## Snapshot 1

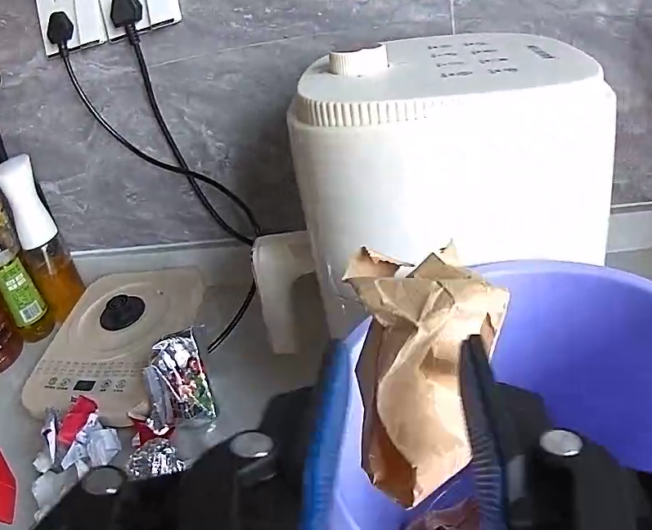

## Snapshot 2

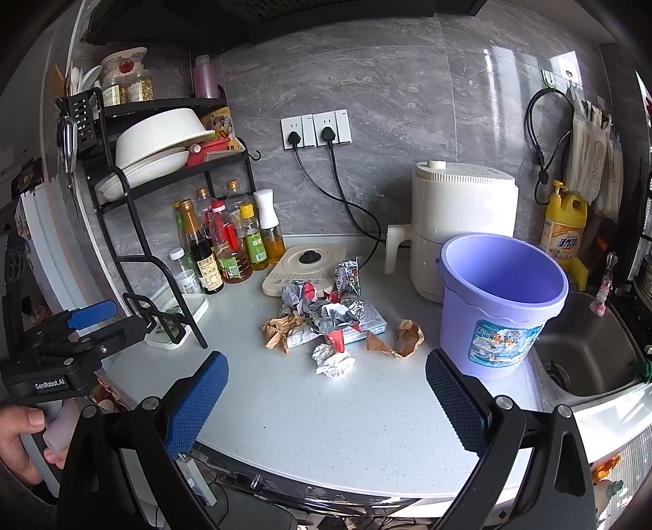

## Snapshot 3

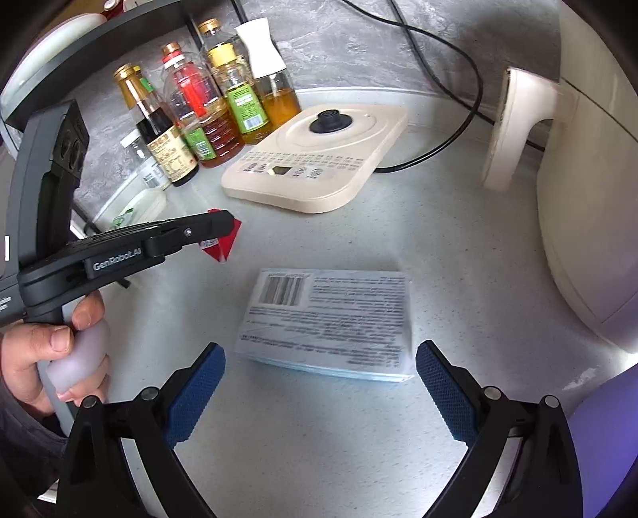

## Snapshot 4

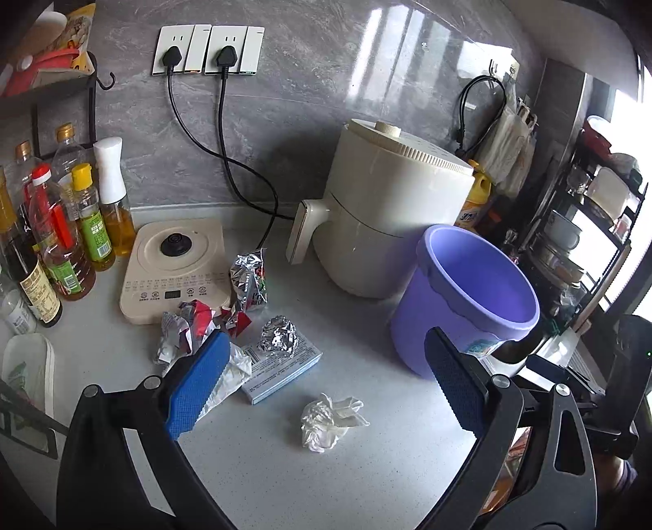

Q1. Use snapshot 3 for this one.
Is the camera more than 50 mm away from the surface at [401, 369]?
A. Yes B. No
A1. A.

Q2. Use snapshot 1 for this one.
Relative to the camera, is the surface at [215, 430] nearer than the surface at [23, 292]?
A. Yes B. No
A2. A.

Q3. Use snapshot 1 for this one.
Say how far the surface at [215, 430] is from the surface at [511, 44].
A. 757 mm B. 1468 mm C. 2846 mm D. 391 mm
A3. D.

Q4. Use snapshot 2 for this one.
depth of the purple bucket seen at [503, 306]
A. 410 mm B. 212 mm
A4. B.

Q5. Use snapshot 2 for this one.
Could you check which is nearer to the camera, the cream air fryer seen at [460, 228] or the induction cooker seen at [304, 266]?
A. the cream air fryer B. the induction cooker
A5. A.

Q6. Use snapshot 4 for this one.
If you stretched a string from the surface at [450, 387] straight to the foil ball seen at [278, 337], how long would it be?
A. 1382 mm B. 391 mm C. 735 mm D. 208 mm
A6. D.

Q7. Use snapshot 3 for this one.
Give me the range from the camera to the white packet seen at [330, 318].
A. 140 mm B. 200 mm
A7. A.

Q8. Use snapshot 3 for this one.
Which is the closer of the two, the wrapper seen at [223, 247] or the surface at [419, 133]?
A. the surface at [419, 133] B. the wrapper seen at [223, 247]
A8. B.

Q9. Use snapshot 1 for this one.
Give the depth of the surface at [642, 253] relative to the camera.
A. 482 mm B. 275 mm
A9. A.

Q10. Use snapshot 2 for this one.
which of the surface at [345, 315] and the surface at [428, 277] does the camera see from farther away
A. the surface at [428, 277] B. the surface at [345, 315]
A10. A.

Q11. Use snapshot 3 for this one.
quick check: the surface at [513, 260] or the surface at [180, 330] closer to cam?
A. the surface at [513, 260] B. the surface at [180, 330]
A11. A.

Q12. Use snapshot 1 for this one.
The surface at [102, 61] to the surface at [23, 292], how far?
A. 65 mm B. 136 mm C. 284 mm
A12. C.

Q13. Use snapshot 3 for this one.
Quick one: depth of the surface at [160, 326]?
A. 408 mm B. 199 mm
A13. B.

